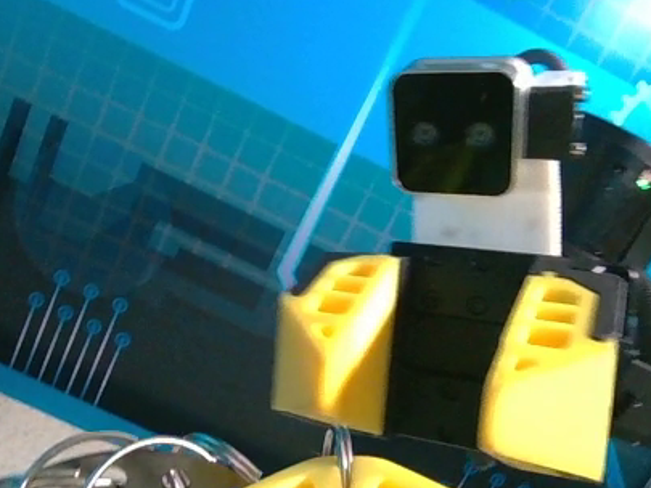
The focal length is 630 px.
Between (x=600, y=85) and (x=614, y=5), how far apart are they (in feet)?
0.25

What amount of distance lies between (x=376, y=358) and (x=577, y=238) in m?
0.13

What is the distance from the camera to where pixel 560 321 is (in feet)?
0.55

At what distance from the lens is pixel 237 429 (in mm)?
756

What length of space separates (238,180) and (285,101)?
98 mm

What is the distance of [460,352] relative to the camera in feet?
0.70

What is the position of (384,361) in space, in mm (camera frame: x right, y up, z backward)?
(19, -37, -194)

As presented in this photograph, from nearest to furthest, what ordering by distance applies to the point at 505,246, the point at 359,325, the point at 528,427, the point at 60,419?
the point at 528,427, the point at 359,325, the point at 505,246, the point at 60,419

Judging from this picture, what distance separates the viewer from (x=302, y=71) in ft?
2.14

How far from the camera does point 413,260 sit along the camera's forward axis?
21.8 cm

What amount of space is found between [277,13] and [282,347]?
53.8cm

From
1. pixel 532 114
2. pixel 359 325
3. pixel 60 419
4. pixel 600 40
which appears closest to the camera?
pixel 359 325

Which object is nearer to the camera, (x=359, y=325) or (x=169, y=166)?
(x=359, y=325)

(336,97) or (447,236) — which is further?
(336,97)

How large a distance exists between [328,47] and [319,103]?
57mm

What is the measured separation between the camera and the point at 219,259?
2.323 ft

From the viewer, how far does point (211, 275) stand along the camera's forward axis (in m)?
0.71

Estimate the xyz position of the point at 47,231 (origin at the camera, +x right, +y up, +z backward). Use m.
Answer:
(-0.315, 0.013, -0.713)

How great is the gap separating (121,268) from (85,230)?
5.8 cm

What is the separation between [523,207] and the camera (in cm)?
21.2

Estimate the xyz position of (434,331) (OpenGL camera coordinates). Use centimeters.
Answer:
(3.8, -3.0, -21.6)

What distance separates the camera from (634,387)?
0.28m

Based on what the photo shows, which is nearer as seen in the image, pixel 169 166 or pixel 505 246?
pixel 505 246
